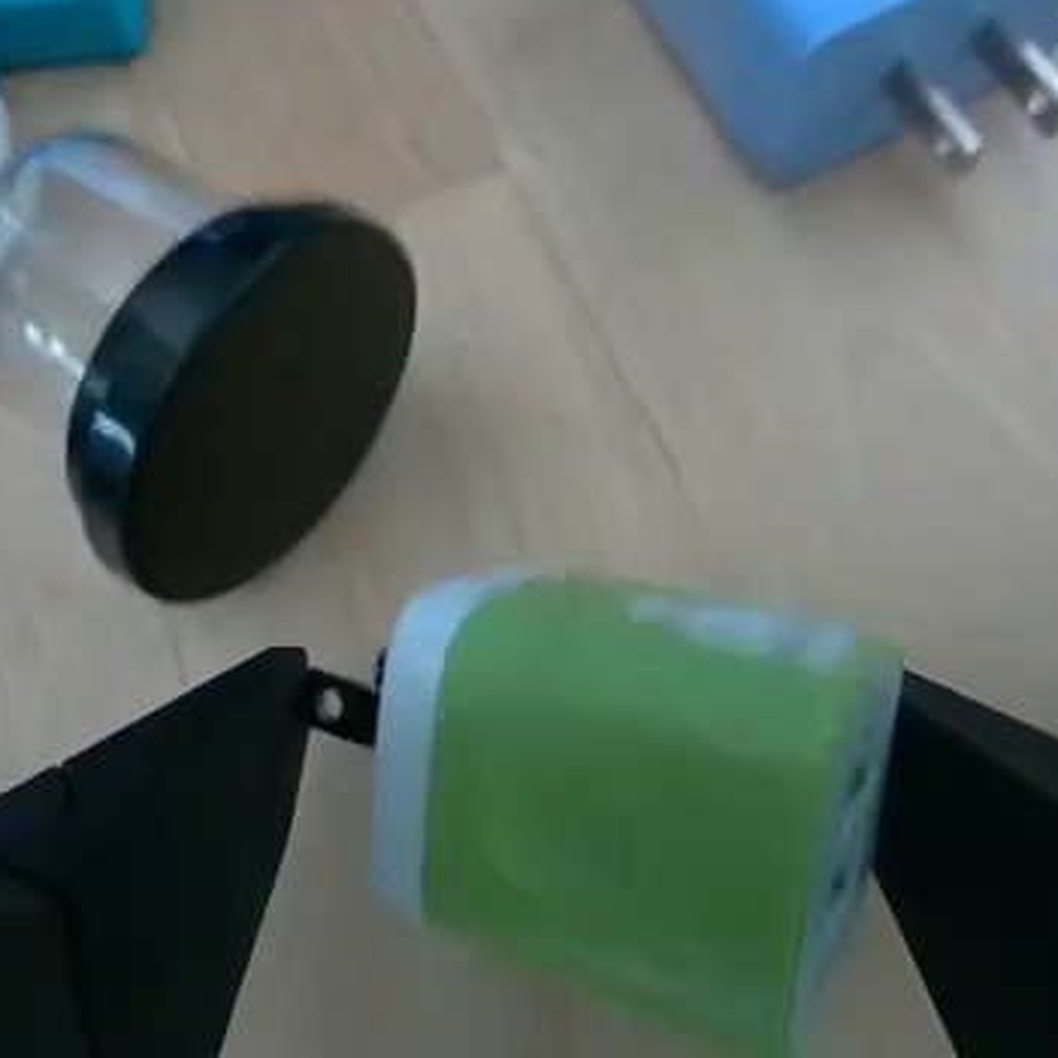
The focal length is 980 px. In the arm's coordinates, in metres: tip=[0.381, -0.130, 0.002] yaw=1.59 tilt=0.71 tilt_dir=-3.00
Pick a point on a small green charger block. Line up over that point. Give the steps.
Small green charger block: at (636, 802)
Going straight down, the gripper lands at: (567, 695)
Gap right in the picture ≈ 0.006 m
Gap up in the picture ≈ -0.014 m
Picture right, in the arm's axes = (cos(yaw), sin(yaw)) = (cos(1.59), sin(1.59)) = (-0.019, 1.000)
Picture up, in the arm's axes = (-sin(yaw), cos(yaw)) = (-1.000, -0.019)
Move = gap right * picture right + gap up * picture up = 0.006 * (-0.019, 1.000) + (-0.014) * (-1.000, -0.019) = (0.014, 0.006) m
New position = tip + move = (0.381, -0.130) + (0.014, 0.006) = (0.395, -0.124) m
Distance to move = sqrt(0.014^2 + 0.006^2) = 0.015 m
Already lined up (within 0.02 m)? 0.015 < 0.02, so yes
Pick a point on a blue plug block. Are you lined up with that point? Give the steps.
Blue plug block: at (850, 58)
Going straight down, the gripper lands at: (567, 695)
Gap right in the picture ≈ 0.035 m
Gap up in the picture ≈ 0.069 m
Picture right, in the arm's axes = (cos(yaw), sin(yaw)) = (cos(1.59), sin(1.59)) = (-0.019, 1.000)
Picture up, in the arm's axes = (-sin(yaw), cos(yaw)) = (-1.000, -0.019)
Move = gap right * picture right + gap up * picture up = 0.035 * (-0.019, 1.000) + 0.069 * (-1.000, -0.019) = (-0.070, 0.034) m
New position = tip + move = (0.381, -0.130) + (-0.070, 0.034) = (0.311, -0.096) m
Distance to move = sqrt((-0.070)^2 + 0.034^2) = 0.078 m
Lined up (within 0.02 m)? 0.078 >= 0.02, so no
